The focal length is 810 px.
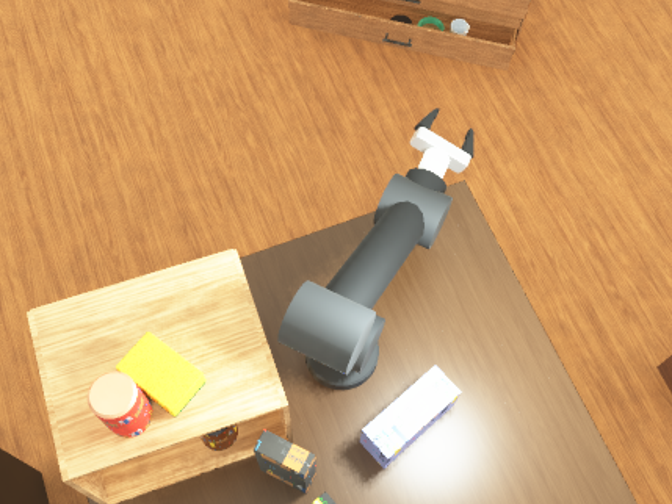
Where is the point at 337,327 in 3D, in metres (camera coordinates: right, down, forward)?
(0.002, 0.109, 1.164)

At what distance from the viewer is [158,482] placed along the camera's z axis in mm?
1403

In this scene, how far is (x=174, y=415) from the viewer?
3.918 ft

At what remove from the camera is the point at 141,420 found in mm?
1152

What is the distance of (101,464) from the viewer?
117.3 cm

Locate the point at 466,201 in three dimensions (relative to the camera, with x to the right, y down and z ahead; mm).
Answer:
(267, -104, 1664)

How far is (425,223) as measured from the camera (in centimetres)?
144.3

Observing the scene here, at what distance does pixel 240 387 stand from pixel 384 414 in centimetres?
28.1

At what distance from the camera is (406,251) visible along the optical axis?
1.375 metres

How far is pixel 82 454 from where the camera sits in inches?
46.41

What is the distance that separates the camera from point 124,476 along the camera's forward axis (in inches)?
55.39

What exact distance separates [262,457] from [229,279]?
28.9 cm

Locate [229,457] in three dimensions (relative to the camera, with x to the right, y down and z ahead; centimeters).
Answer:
(-18.6, 36.1, 142.3)

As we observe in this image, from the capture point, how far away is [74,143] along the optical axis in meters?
2.812
